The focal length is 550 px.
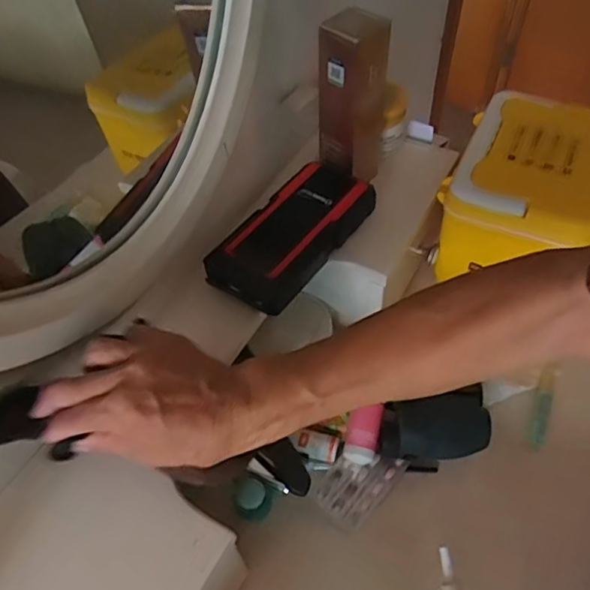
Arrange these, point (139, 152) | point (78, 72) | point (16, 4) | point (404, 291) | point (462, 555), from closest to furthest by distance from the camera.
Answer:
point (462, 555), point (404, 291), point (139, 152), point (16, 4), point (78, 72)

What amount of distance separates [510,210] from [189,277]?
31.9 centimetres

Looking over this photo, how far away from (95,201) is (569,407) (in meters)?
0.661

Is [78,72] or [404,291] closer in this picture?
[404,291]

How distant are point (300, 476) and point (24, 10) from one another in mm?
2043

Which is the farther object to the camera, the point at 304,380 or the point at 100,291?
the point at 100,291

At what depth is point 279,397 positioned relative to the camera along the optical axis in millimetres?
345

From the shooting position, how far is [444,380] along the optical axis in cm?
35.3

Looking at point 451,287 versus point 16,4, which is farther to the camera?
point 16,4

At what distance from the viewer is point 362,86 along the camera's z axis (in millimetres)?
510

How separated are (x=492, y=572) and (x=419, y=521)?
7.8cm

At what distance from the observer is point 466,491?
0.534 m

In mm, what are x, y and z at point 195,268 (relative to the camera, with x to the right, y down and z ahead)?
(-92, -25, 509)

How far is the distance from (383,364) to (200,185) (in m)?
0.247

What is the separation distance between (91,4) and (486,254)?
5.876ft

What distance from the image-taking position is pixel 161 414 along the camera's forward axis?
1.090 ft

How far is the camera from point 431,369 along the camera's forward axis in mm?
344

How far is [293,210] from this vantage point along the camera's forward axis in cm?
53.9

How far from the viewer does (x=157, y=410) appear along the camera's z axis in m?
0.332

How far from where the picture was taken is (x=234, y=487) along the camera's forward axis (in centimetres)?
49.4

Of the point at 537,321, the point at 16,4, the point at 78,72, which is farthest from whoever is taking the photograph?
the point at 78,72

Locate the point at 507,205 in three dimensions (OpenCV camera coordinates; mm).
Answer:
(210, -88, 542)

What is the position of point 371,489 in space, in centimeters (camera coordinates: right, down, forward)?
(7.3, 18.6, 52.5)
